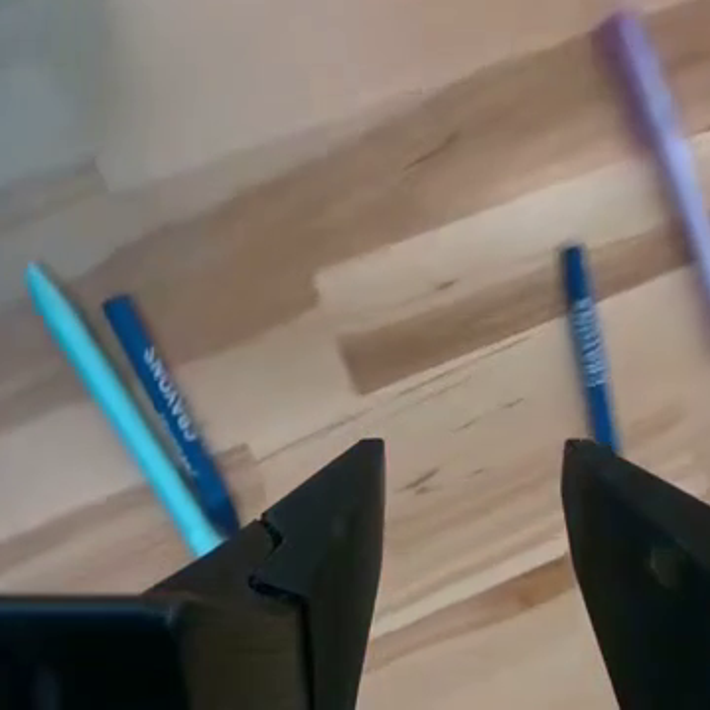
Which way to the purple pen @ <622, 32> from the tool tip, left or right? right
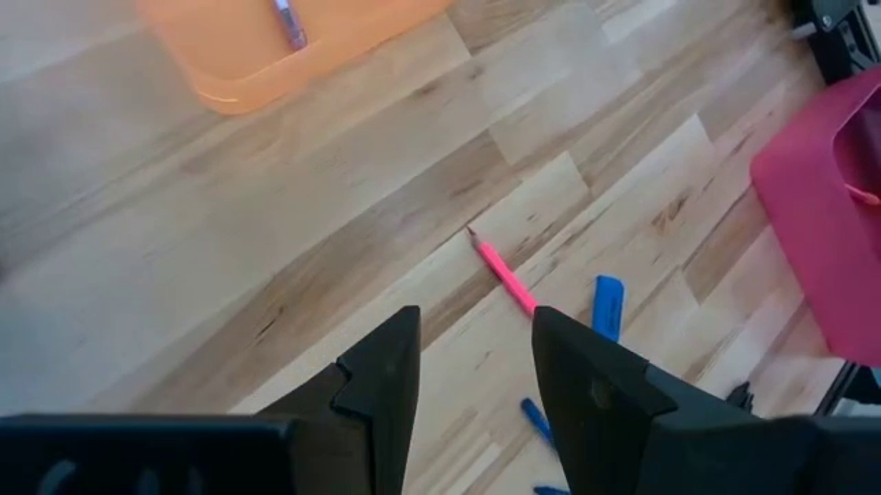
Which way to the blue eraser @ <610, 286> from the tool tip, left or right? right
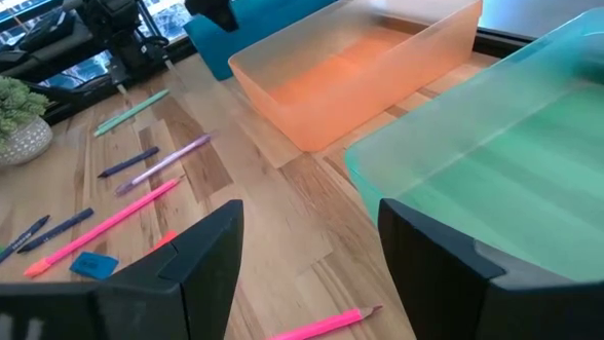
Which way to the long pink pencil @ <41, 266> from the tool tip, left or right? left
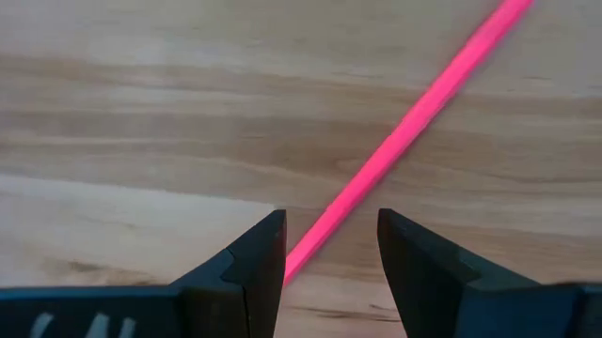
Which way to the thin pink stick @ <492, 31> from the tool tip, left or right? right
